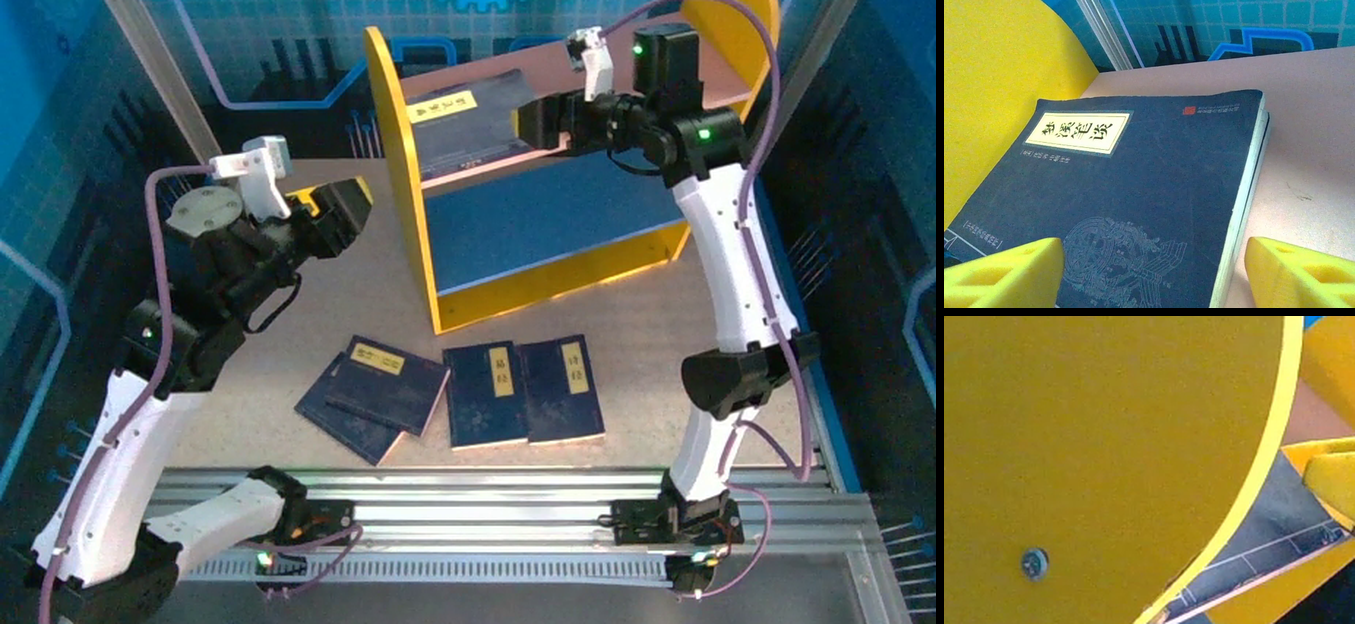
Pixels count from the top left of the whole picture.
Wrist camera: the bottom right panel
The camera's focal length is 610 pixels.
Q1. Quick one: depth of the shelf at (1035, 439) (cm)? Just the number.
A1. 19.1

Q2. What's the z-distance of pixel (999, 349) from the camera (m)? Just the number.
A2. 0.198

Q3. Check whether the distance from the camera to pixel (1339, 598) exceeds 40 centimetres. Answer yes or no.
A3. Yes.

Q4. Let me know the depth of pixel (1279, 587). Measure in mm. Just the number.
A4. 676

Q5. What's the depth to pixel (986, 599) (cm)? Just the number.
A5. 20.7

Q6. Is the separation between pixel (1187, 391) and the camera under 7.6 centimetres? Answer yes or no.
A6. No.

